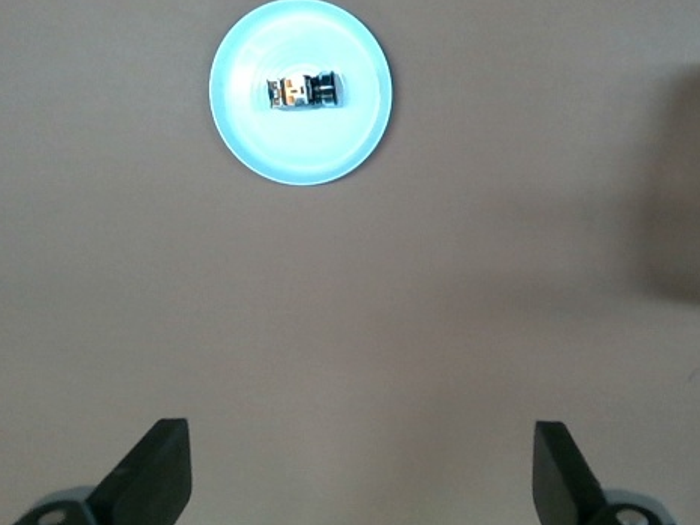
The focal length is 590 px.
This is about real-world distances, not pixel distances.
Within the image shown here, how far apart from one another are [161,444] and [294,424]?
0.573 m

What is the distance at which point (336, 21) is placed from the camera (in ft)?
1.892

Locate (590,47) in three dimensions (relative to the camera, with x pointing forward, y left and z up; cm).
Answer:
(56.8, -24.7, 22.1)

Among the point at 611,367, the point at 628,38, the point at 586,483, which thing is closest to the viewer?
the point at 586,483

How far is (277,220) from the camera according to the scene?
639 mm

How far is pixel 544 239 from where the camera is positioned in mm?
617

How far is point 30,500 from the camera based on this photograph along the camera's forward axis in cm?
74.5

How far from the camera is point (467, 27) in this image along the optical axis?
22.64 inches

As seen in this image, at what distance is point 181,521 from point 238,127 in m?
0.477

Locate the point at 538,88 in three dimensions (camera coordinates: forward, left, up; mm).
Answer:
(582, -195, 181)

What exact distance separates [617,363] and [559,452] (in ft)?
1.889

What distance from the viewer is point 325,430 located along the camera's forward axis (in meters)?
0.691

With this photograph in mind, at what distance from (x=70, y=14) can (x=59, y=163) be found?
0.155m

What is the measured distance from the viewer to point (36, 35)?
24.30 inches

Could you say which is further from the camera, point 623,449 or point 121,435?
point 121,435

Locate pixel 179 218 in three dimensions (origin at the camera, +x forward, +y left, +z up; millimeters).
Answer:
(649, 183, 48)

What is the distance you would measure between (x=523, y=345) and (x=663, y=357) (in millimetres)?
160

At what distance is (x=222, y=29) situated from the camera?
59.9cm

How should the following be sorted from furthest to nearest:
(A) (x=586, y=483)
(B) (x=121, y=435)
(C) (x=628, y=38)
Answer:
(B) (x=121, y=435)
(C) (x=628, y=38)
(A) (x=586, y=483)

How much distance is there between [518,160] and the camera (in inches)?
23.65

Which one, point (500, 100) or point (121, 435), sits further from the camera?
point (121, 435)

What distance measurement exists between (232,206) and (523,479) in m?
0.459

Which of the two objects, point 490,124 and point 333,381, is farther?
point 333,381
